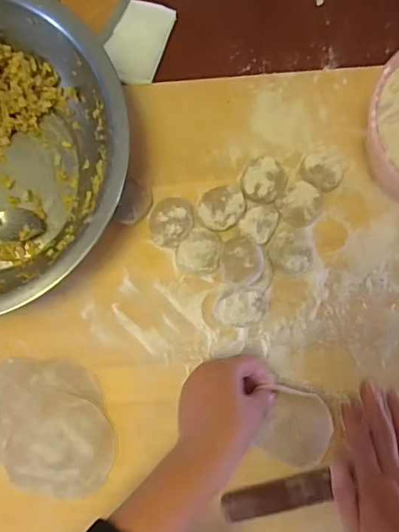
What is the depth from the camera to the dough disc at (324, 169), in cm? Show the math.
Edge pixels: (299, 172), (344, 172)
Real size parallel to the image plane ≈ 4.4 cm
Size in the image = 344 − 299 = 45 px
Focal length ≈ 470 px
Depth = focal length × real size ÷ size in the image = 470 × 4.4 ÷ 45 = 46.0 cm
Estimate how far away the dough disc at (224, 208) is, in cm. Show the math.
Edge pixels: (196, 207), (246, 207)
Real size parallel to the image plane ≈ 5.0 cm
Size in the image = 246 − 196 = 50 px
Depth = focal length × real size ÷ size in the image = 470 × 5.0 ÷ 50 = 47.0 cm
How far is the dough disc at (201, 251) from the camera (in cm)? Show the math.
Edge pixels: (198, 227), (198, 275)
Real size parallel to the image plane ≈ 4.7 cm
Size in the image = 275 − 227 = 48 px
Depth = focal length × real size ÷ size in the image = 470 × 4.7 ÷ 48 = 46.0 cm
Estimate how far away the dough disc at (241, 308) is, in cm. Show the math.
Edge pixels: (214, 317), (269, 299)
Real size parallel to the image plane ≈ 5.6 cm
Size in the image = √((269 − 214)² + (317 − 299)²) = 58 px
Depth = focal length × real size ÷ size in the image = 470 × 5.6 ÷ 58 = 45.4 cm
